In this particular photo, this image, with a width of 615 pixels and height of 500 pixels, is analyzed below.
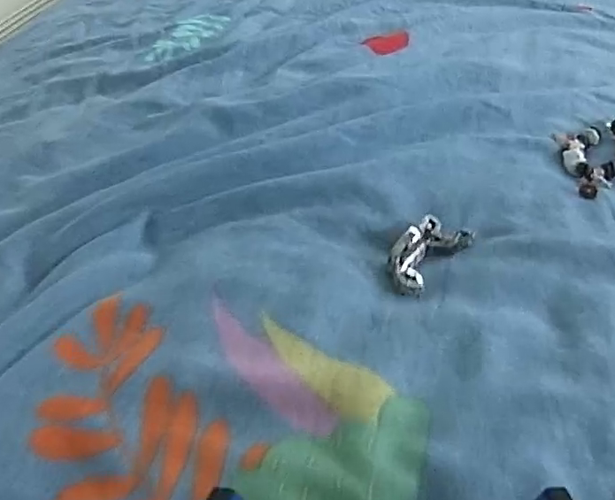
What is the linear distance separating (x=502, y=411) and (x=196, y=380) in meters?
0.127

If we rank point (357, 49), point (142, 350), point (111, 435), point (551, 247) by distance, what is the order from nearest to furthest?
point (111, 435), point (142, 350), point (551, 247), point (357, 49)

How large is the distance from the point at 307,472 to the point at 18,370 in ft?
0.490

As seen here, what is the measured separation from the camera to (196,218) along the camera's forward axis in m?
0.291

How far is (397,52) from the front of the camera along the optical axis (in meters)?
0.415

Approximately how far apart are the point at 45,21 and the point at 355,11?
0.427 m

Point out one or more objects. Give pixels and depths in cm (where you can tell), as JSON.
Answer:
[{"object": "silver chain-link bracelet", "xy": [409, 262]}, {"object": "blue patterned bedspread", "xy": [221, 183], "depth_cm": 30.5}]

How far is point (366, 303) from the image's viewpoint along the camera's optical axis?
0.243 meters

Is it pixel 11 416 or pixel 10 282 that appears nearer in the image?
pixel 11 416

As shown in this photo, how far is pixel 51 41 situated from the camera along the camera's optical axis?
55.2cm

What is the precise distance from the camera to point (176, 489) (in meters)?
0.190

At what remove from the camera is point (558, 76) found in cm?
39.9

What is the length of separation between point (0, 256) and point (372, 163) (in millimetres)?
229

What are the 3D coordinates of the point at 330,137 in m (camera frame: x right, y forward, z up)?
(0.012, 0.324, 0.068)

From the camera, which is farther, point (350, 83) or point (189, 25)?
point (189, 25)

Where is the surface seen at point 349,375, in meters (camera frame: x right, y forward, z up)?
(0.017, 0.215, -0.051)

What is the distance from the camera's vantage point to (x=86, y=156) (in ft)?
1.140

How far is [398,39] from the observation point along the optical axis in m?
0.437
